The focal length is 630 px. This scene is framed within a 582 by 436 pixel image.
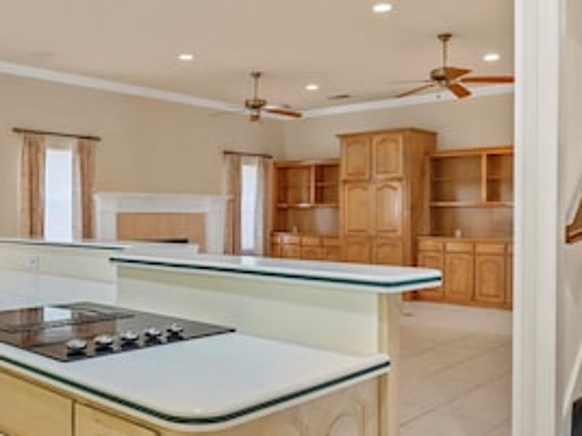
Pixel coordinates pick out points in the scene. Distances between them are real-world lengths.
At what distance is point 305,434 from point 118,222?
6.61 meters

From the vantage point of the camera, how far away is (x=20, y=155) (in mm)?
6798

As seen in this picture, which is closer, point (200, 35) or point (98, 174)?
point (200, 35)

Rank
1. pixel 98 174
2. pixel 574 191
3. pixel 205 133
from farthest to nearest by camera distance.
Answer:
pixel 205 133
pixel 98 174
pixel 574 191

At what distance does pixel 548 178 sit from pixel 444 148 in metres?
6.31

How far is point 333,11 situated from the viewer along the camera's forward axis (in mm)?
5294

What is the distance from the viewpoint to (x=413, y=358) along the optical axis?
18.2ft

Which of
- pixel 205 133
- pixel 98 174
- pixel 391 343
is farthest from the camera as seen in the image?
pixel 205 133

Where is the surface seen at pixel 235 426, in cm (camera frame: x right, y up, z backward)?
(-11, -40, -122)

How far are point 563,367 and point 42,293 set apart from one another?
228cm

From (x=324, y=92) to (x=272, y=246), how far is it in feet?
9.09

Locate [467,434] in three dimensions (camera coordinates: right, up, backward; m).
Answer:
(0.96, -1.21, -3.72)

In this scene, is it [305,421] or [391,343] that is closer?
[305,421]

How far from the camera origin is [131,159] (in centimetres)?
818

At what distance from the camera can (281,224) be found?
10.6m

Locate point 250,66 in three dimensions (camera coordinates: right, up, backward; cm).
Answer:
(-49, 174, -715)

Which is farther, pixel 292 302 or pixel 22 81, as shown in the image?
pixel 22 81

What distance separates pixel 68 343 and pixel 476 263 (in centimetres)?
680

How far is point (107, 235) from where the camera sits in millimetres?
7499

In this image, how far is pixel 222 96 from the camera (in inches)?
355

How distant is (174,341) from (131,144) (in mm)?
6840

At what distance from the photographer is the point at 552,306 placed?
9.01 feet

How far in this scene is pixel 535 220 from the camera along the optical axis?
2.78m
